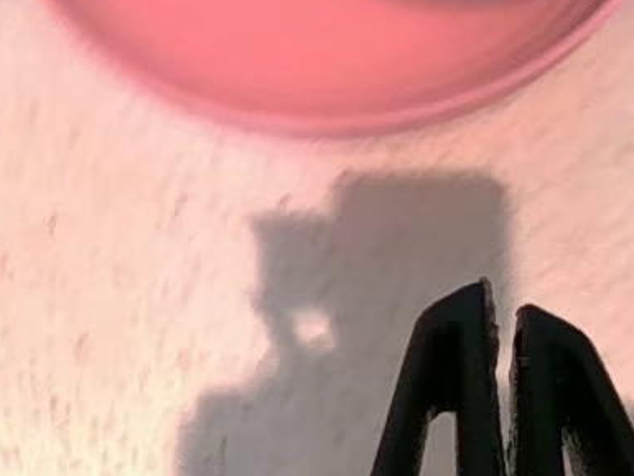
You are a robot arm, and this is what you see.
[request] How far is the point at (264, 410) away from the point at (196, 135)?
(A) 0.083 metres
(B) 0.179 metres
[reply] A
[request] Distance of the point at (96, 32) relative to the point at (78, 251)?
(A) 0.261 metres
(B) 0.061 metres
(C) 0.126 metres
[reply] B
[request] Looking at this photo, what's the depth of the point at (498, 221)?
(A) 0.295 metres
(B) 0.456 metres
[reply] A
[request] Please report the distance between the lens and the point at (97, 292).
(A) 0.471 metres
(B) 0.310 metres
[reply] B
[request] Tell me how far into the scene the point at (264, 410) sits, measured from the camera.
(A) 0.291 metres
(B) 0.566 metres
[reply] A
